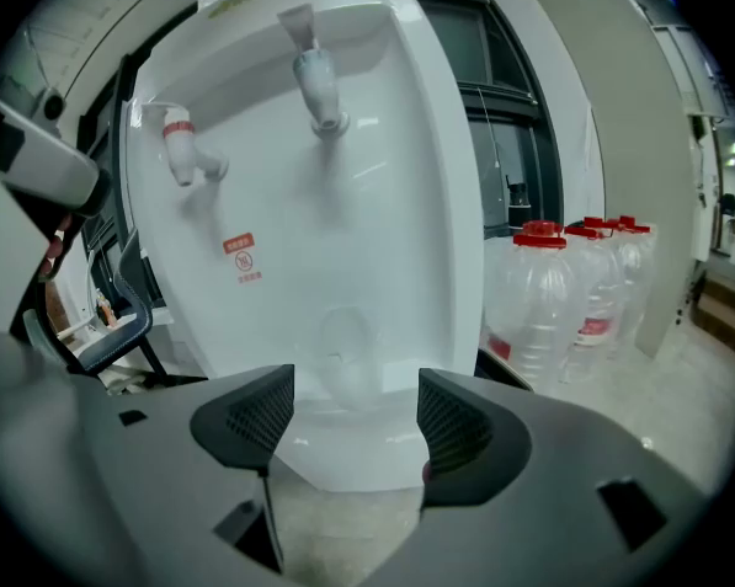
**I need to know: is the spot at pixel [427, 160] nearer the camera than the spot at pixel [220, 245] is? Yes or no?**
Yes

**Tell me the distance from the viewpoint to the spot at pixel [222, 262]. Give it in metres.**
0.145 m

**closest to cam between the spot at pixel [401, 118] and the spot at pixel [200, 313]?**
The spot at pixel [401, 118]

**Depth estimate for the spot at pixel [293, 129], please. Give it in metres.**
0.108 m

